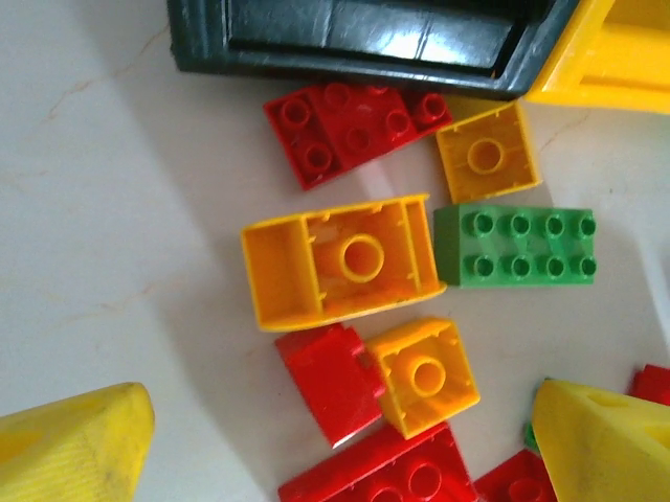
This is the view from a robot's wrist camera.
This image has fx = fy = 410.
(1) In this image, how far are the gripper's fingertips from the small green brick seen at [489, 246]?
Solution: Around 9 cm.
